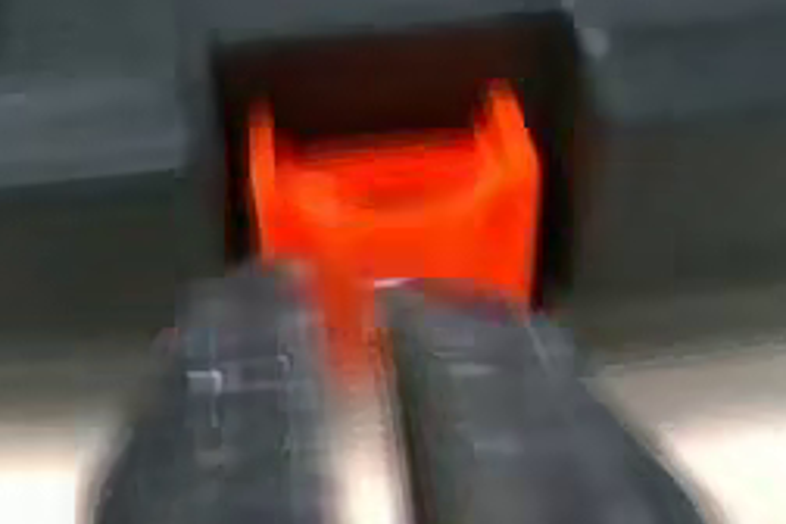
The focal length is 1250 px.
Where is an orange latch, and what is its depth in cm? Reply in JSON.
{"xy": [438, 201], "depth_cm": 12.8}
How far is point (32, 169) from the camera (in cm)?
11.8
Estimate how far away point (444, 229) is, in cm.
12.6
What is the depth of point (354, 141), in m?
0.131
